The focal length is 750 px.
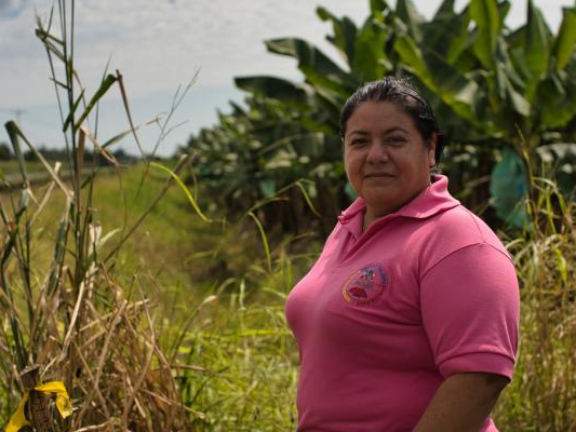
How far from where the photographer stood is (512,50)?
20.6ft

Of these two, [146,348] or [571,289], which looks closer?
[146,348]

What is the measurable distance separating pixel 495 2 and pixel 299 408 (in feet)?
17.0

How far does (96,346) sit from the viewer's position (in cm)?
205

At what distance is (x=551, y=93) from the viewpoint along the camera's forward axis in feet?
19.2

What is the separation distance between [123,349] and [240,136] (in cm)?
1025

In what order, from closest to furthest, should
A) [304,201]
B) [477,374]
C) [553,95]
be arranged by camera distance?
[477,374], [553,95], [304,201]

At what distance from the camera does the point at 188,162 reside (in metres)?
2.00

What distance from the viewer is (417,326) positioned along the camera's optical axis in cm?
132

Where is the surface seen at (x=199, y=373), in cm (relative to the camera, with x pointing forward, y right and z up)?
(264, -31, -55)

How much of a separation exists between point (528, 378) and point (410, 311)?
60.7 inches

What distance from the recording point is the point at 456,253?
1.26 m

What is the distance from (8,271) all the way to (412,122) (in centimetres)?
153

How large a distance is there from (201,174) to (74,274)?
615 inches

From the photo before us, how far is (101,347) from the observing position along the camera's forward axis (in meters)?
2.07

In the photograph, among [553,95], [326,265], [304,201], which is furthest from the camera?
[304,201]

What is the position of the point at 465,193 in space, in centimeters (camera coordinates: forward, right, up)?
(645, 154, 19)

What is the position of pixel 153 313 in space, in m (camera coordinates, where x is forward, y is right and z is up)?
(2.63, -0.47, -0.34)

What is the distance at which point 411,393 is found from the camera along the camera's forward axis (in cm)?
133

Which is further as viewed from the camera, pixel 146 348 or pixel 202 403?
pixel 202 403

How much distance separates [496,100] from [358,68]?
4.30 feet

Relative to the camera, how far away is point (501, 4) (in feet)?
24.9

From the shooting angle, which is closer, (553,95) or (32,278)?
(32,278)
